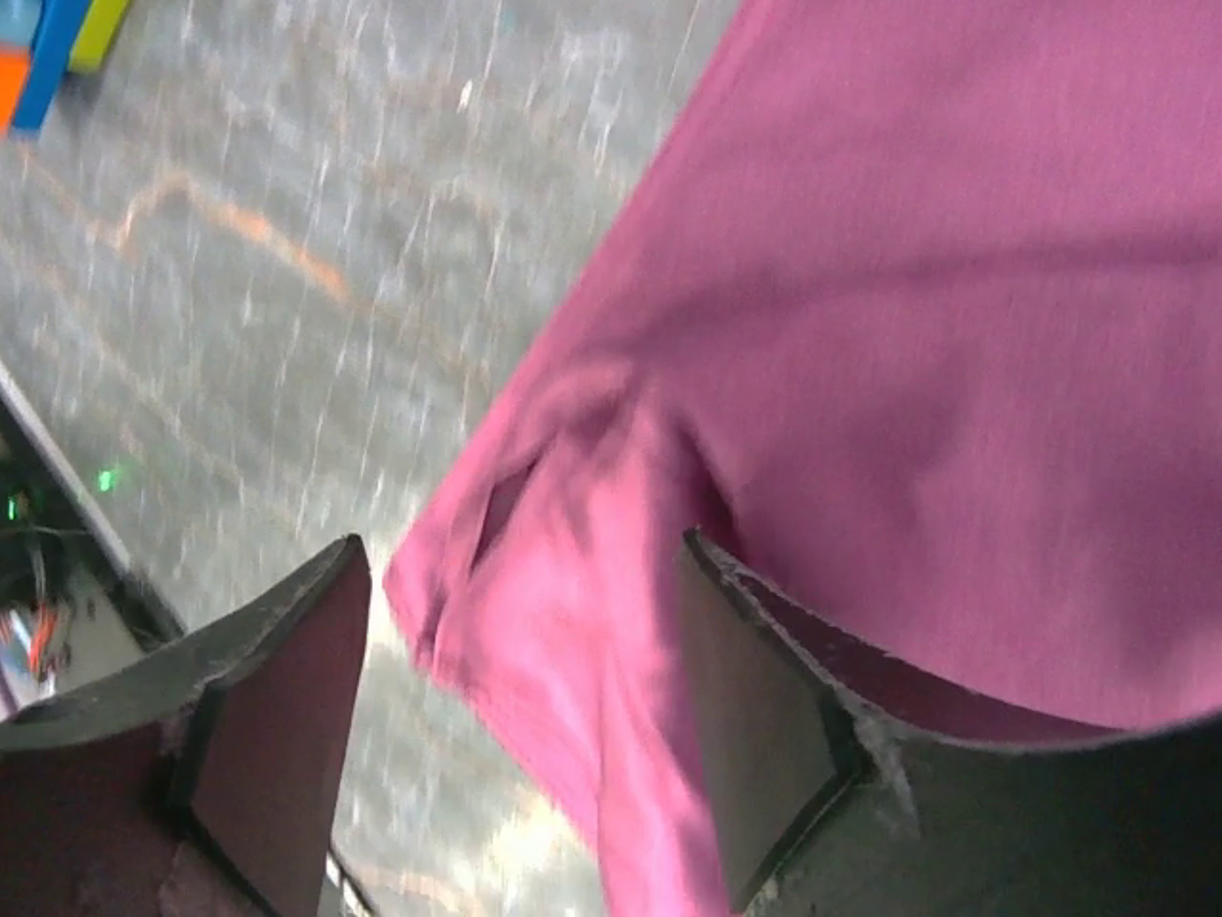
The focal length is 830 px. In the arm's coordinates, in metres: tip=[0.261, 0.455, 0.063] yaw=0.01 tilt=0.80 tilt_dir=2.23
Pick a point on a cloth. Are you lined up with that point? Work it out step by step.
Cloth: pixel (936, 352)
Going straight down, the gripper lands at: (634, 487)
Offset right in the image ~ 0.058 m
Offset up in the image ~ 0.035 m
Image right, in the arm's axes = (cos(yaw), sin(yaw)) = (cos(0.01), sin(0.01)) = (1.000, 0.010)
Image up, in the arm's axes = (-sin(yaw), cos(yaw)) = (-0.010, 1.000)
Move = offset right * image right + offset up * image up = 0.058 * (1.000, 0.010) + 0.035 * (-0.010, 1.000) = (0.058, 0.036) m
Target = tip + move = (0.261, 0.455) + (0.058, 0.036) = (0.319, 0.491) m
Distance to move = sqrt(0.058**2 + 0.036**2) = 0.068 m
Lined up (within 0.02 m)? 0.068 >= 0.02, so no
